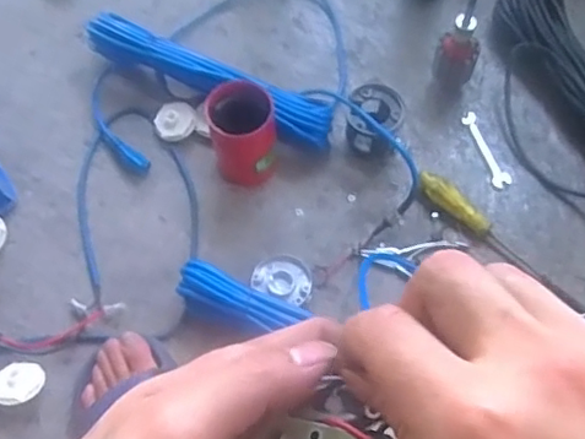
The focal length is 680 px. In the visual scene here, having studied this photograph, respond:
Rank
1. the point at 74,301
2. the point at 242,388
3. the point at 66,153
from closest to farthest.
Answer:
the point at 242,388 < the point at 74,301 < the point at 66,153

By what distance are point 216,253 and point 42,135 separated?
0.972 feet

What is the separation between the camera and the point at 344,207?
857mm

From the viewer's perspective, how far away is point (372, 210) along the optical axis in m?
0.856

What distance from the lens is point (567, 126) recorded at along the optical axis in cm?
90.2

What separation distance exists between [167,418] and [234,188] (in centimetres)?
67.2

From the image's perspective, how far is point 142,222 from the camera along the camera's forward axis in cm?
86.6

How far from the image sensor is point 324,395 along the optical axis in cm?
25.5

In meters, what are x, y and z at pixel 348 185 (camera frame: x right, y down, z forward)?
(0.072, -0.043, 0.874)

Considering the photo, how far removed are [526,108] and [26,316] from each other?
2.276ft

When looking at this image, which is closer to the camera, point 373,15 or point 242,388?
point 242,388

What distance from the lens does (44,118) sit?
3.061ft

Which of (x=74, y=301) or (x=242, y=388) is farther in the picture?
(x=74, y=301)

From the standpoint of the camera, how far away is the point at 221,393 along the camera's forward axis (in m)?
0.217

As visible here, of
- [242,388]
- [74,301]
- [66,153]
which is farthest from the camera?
[66,153]

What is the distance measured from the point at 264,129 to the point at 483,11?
0.411 m

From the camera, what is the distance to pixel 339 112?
2.969ft

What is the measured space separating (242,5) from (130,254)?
40.3cm

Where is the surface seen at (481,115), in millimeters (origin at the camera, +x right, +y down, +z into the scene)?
(258, -142, 924)

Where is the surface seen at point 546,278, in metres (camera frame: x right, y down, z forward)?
(0.309, 0.072, 0.819)

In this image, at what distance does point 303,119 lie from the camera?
2.787 ft

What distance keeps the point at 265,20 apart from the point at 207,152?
0.752 feet

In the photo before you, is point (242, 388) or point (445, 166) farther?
point (445, 166)
